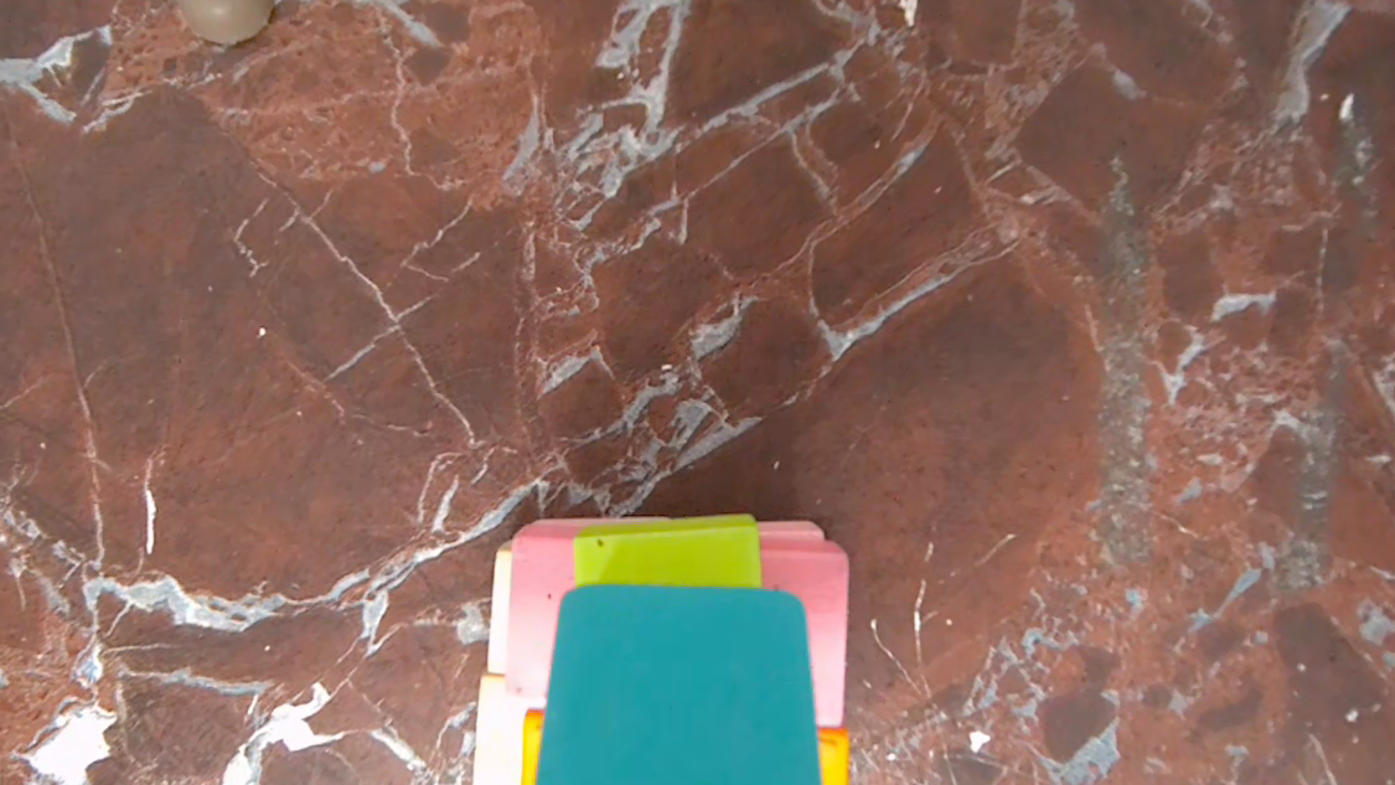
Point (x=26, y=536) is 0.0 cm above the tabletop.
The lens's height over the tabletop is 19.4 cm.
